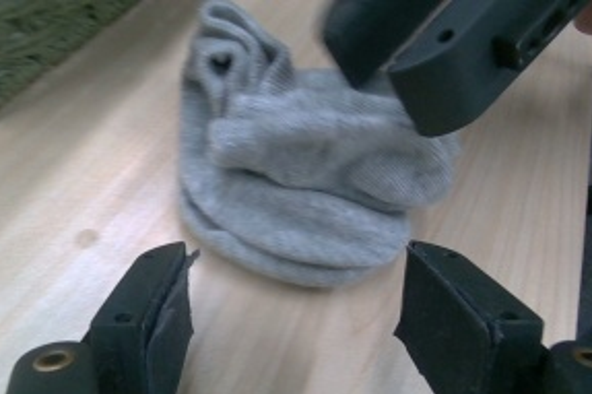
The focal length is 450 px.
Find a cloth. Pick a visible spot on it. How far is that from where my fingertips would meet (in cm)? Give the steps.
Where the fingertips would meet: at (295, 273), depth: about 11.2 cm
Cloth: at (310, 163), depth: about 12.1 cm
Forward = object depth - fingertip depth = 12.1 - 11.2 = 0.9 cm
Right of the fingertips: about 0.5 cm
Down from the fingertips: about -2.9 cm
Distance = sqrt(forward^2 + right^2 + down^2) = sqrt(0.9^2 + 0.5^2 + (-2.9)^2) = 3.1 cm
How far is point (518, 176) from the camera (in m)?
0.183
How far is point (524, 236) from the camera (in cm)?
16.7
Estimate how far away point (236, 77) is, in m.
0.113
